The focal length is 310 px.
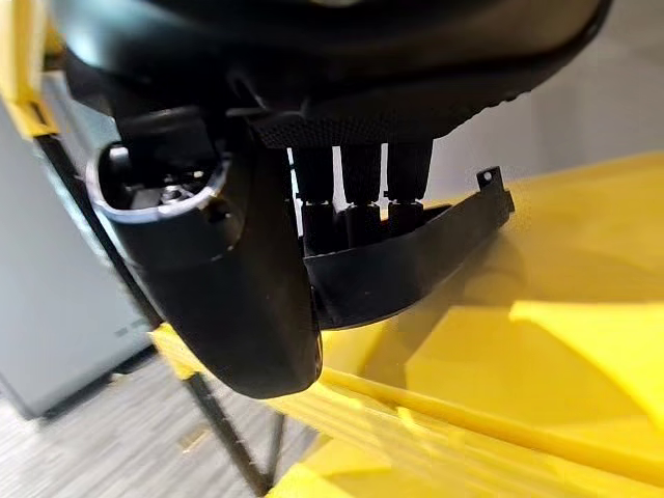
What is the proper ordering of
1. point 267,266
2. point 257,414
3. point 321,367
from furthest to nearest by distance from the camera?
point 257,414, point 321,367, point 267,266

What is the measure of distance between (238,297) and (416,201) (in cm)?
10.9

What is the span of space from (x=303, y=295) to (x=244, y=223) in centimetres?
2.6

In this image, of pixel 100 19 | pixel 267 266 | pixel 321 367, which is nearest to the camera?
pixel 100 19

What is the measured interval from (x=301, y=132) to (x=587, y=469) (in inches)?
5.17

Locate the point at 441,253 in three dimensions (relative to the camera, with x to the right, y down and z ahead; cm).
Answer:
(4.3, -0.2, 12.1)

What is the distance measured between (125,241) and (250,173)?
25 millimetres

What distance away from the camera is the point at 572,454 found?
3.94 inches

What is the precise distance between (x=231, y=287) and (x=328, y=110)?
0.126 ft

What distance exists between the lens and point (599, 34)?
0.975 ft

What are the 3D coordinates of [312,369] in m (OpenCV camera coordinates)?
(-0.005, 0.030, 0.084)

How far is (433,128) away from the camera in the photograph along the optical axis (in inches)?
2.78

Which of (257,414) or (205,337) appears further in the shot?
(257,414)

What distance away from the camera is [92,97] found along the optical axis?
2.08 inches

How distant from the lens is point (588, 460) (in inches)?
3.90

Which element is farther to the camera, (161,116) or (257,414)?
(257,414)

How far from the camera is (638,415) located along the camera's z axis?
98mm

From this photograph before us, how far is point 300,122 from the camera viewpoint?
63 millimetres

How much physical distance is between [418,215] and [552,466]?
0.344 ft

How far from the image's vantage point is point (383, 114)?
63 millimetres

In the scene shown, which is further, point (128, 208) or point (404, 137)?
point (404, 137)

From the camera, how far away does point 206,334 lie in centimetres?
6.6

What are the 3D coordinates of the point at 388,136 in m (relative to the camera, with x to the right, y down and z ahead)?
(0.014, -0.029, 0.074)
